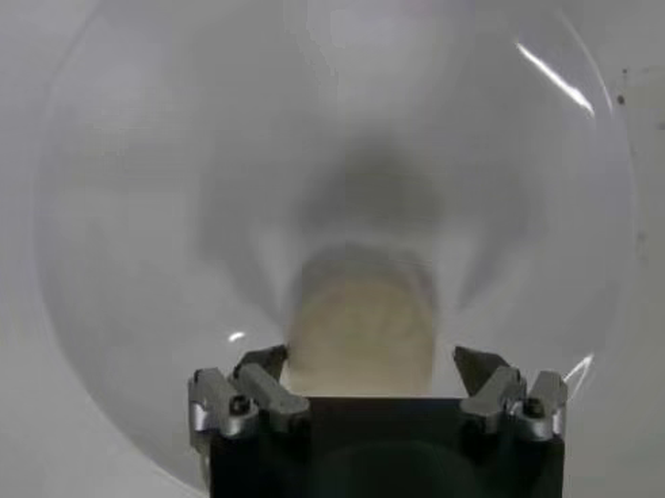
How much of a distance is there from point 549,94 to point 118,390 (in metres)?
0.289

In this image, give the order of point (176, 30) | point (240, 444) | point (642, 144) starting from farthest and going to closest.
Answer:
point (642, 144)
point (176, 30)
point (240, 444)

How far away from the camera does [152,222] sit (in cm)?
23.9

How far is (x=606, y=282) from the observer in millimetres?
252

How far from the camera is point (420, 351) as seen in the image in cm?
24.4

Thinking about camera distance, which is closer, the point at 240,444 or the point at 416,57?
the point at 240,444

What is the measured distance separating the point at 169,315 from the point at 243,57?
14.3cm

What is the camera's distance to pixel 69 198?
230 mm

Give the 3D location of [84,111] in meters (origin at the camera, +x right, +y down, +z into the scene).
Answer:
(-0.123, -0.068, 0.225)

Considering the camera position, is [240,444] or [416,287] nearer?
[240,444]

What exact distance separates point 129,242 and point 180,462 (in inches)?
4.81

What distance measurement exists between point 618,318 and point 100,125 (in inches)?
12.05

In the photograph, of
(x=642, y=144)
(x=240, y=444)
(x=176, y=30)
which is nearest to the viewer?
(x=240, y=444)

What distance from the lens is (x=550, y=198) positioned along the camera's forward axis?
0.820 ft

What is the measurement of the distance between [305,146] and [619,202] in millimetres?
183

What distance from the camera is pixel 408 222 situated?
247mm

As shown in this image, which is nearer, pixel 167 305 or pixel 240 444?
pixel 240 444

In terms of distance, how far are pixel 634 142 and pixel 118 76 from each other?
0.950 feet

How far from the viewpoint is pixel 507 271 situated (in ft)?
0.824

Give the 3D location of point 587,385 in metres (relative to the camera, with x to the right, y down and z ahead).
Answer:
(0.152, 0.081, 0.257)

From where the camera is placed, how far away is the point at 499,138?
0.812 ft

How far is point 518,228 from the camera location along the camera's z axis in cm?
25.1

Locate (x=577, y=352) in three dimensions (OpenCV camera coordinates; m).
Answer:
(0.145, 0.061, 0.254)
